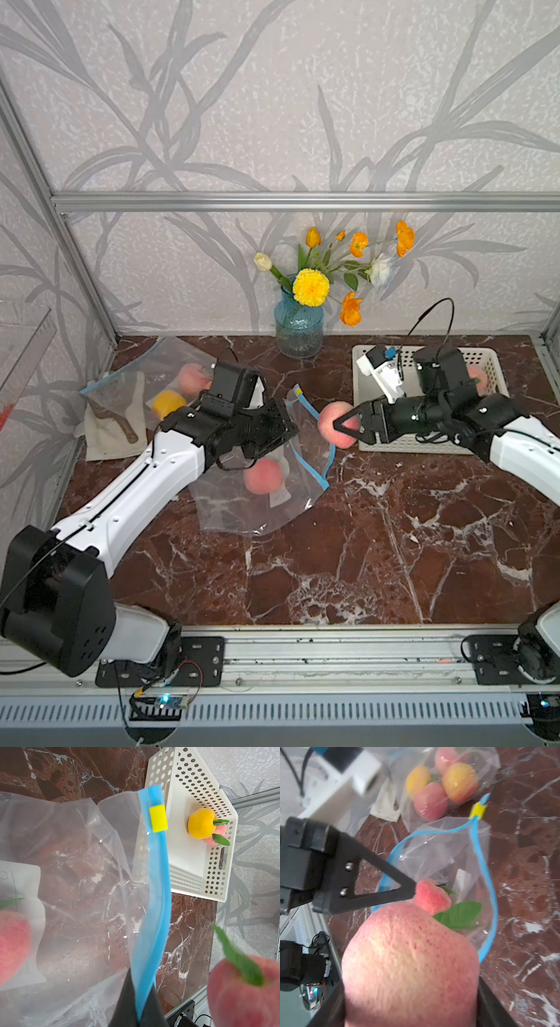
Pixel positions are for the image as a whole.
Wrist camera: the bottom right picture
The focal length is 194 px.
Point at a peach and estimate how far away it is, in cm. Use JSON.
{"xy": [408, 967], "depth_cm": 7.5}
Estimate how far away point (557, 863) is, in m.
0.282
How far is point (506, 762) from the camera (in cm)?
39.6
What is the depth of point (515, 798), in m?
0.357
